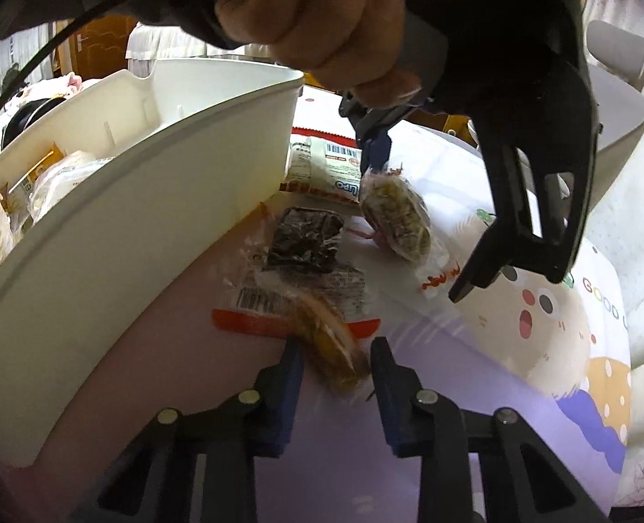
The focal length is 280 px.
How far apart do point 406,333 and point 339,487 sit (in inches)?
3.52

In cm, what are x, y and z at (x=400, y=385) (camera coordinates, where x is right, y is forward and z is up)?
(2.6, 8.2, -4.1)

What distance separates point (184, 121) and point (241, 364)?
112 millimetres

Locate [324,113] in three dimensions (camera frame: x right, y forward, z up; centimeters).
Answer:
(0.2, 30.4, 18.2)

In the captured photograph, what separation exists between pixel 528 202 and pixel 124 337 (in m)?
0.21

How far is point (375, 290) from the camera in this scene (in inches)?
6.22

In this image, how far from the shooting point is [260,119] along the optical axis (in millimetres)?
128

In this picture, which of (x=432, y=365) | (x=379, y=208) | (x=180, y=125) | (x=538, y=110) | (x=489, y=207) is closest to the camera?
(x=538, y=110)

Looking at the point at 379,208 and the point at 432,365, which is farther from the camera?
the point at 379,208

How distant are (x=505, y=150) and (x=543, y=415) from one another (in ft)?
0.53

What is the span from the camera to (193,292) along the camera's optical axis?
0.14 meters

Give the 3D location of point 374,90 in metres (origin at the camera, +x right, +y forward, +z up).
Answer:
(0.016, 0.074, 0.055)

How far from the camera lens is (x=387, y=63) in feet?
0.20

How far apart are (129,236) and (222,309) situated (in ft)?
0.21

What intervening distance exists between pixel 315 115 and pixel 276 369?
29.4 cm

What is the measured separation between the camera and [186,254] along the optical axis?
0.14 metres

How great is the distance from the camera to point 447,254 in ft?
0.60

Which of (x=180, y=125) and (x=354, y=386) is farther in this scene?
(x=354, y=386)

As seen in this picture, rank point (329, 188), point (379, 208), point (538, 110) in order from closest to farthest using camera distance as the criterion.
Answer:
point (538, 110)
point (379, 208)
point (329, 188)

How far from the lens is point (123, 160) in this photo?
0.07 meters

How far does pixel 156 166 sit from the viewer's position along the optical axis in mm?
90

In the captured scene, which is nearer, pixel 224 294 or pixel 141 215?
pixel 141 215

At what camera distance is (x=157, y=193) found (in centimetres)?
9.9
